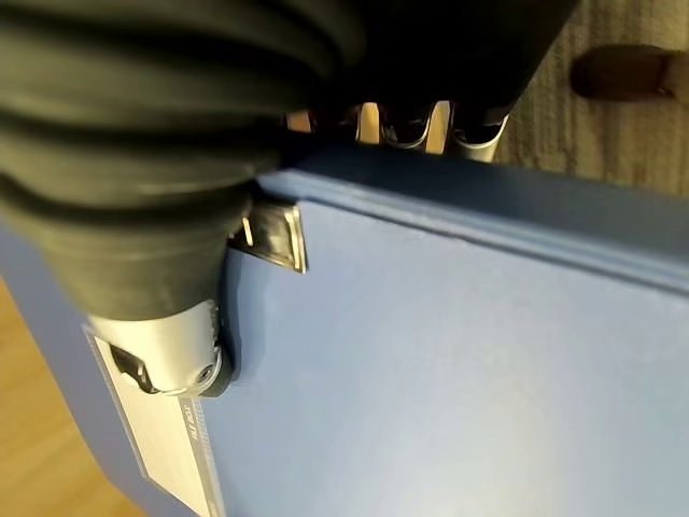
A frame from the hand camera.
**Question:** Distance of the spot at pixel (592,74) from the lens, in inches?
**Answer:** 19.3 inches

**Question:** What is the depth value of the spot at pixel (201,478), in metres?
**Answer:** 0.119 metres

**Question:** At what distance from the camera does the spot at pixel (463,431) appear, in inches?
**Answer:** 2.5 inches

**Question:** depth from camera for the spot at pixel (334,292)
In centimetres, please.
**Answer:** 6.6 centimetres

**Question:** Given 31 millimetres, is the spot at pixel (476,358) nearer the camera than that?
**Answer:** No

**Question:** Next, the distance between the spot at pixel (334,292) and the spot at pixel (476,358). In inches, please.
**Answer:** 1.1 inches

